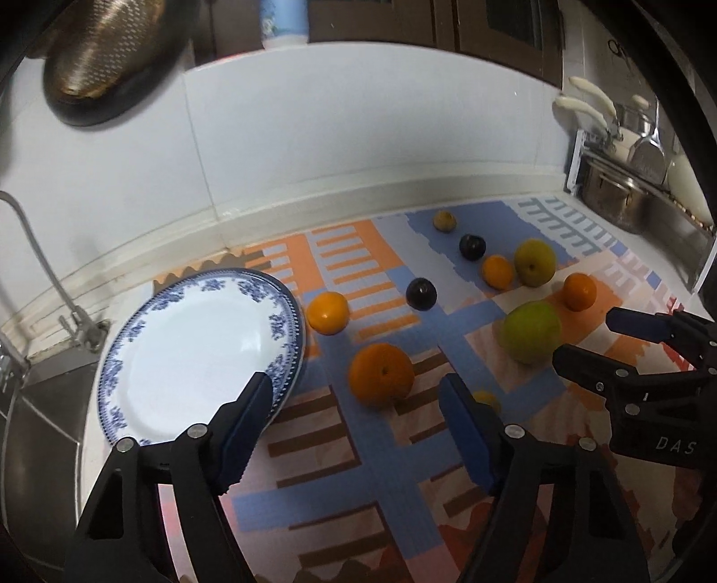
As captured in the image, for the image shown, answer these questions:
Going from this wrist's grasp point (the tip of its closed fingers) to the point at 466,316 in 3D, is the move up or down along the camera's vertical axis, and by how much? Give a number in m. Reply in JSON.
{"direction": "up", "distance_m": 0.024}

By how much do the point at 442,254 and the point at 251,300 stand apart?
8.19 inches

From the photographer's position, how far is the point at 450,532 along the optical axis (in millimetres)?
109

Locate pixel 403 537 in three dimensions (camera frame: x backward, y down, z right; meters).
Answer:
(-0.110, 0.128, 0.026)

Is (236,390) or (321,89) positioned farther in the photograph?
(321,89)

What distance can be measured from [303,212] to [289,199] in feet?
0.084

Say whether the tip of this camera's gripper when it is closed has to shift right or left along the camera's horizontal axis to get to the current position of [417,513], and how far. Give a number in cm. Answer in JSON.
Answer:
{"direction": "right", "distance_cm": 3.6}

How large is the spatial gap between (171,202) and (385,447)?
353 mm

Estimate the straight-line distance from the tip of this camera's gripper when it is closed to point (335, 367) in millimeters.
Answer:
71

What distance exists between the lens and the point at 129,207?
0.250 m

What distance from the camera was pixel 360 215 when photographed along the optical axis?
1.203 feet

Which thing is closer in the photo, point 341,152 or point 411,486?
point 411,486

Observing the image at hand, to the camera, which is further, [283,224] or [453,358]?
[283,224]

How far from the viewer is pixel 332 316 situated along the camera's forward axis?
20.8 cm

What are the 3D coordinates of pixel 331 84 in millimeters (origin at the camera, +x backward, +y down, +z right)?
(-251, -263, -29)

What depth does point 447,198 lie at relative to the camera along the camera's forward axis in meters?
0.398

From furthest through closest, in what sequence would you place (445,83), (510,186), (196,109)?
(510,186) → (445,83) → (196,109)

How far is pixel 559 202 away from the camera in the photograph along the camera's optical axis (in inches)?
16.10

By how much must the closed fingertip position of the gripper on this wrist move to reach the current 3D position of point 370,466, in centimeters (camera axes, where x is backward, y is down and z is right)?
(-1.4, 6.2, 0.9)

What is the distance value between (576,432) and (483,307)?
139 mm

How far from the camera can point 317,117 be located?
277 mm

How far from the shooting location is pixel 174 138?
22.6 cm

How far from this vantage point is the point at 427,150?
352mm

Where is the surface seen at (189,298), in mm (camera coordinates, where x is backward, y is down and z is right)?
(-258, -7, -178)

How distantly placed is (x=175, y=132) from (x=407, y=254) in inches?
12.23

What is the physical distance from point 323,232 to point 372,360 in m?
0.216

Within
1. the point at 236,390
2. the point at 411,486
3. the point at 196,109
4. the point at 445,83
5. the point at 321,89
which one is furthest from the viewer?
the point at 445,83
